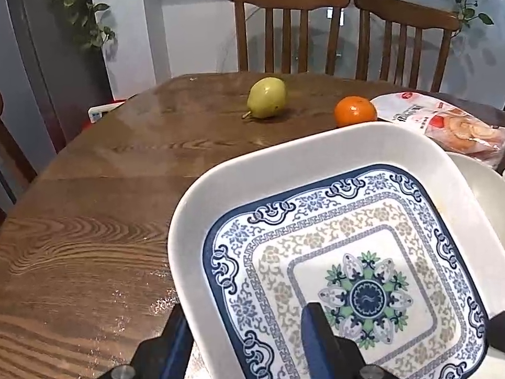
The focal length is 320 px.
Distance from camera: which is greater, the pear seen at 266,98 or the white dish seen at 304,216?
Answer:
The pear is deeper.
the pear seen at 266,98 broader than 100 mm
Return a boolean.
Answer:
false
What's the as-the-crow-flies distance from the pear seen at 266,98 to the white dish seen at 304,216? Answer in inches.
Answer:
Roughly 13.0 in.
